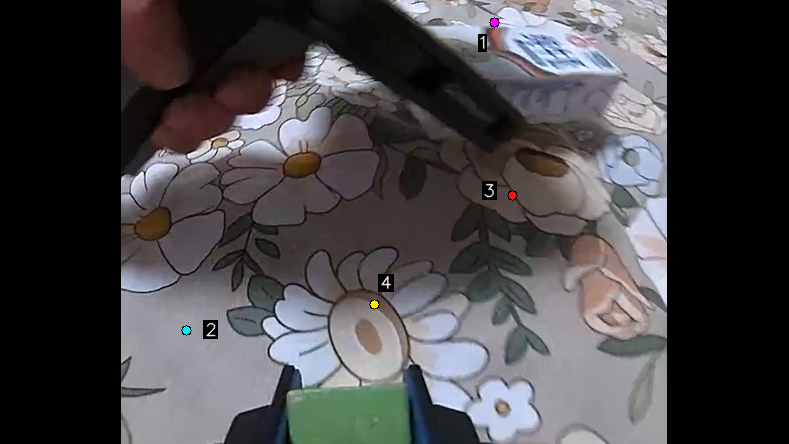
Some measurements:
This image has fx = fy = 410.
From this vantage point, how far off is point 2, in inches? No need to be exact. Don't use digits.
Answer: Five inches
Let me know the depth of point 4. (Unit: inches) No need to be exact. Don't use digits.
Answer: Six inches
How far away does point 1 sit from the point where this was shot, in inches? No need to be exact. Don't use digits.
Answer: Thirteen inches
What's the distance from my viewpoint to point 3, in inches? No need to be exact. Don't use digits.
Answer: Seven inches
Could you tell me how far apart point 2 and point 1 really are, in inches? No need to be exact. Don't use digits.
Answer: Thirteen inches
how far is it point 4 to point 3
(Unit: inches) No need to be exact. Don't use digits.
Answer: Three inches
